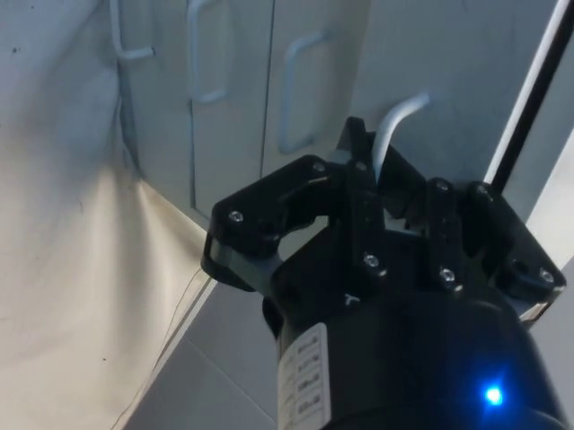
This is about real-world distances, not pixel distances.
- the spot at (92, 208) ↔ the spot at (197, 65) distance: 19.8 cm.
- Distance (the spot at (100, 306), the spot at (136, 358)): 12.1 cm.
- the spot at (197, 407) camera depth: 140.7 cm.
- measured depth of the spot at (197, 65): 36.8 cm.
